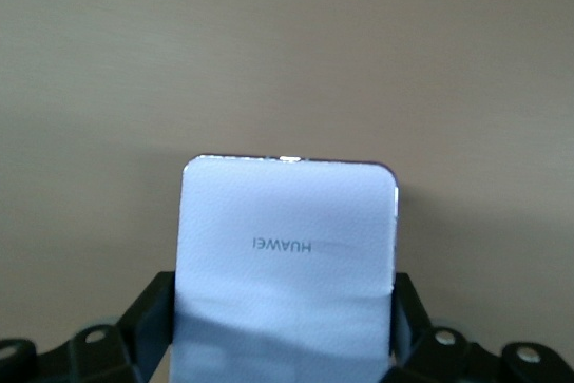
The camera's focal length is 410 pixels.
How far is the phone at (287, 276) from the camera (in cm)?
13.7
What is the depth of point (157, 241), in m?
0.199
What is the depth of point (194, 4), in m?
0.202
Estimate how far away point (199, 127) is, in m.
0.200
